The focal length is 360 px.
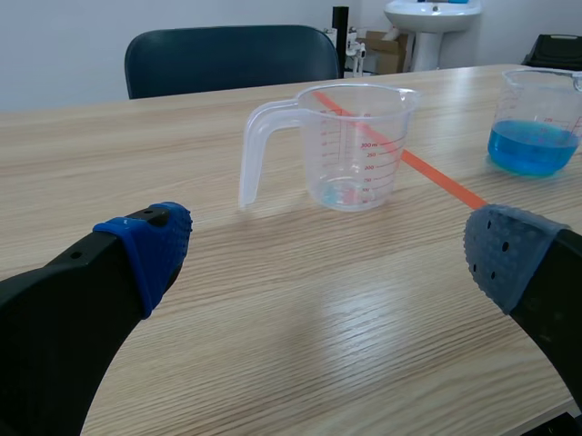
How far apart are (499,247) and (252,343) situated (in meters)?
0.140

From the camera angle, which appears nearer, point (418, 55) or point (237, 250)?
point (237, 250)

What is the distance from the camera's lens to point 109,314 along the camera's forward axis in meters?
0.080

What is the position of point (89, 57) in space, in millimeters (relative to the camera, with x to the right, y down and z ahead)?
(-851, -696, 1473)

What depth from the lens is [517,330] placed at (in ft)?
0.658

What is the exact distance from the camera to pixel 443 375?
7.04 inches

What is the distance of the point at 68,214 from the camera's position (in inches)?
11.73

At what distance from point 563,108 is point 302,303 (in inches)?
11.39

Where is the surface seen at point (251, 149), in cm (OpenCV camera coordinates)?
(-3.3, -5.8, 27.6)

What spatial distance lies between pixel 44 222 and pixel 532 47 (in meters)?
2.460

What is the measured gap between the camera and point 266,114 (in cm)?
26.6

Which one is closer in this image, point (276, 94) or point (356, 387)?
point (356, 387)

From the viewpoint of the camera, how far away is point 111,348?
0.082 m

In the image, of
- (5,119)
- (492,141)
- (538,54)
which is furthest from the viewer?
(538,54)

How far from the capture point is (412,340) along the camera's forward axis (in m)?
0.197

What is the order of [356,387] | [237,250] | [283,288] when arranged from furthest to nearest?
[237,250] → [283,288] → [356,387]

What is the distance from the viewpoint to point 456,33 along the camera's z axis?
6.773ft

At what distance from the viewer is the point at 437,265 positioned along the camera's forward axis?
246 mm

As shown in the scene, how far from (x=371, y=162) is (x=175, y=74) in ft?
1.783

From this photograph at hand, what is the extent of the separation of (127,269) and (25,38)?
1.745 m

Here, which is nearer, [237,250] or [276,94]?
[237,250]

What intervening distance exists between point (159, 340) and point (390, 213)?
20.1cm

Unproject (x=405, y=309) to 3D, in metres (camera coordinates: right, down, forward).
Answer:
(0.067, 0.051, 0.215)
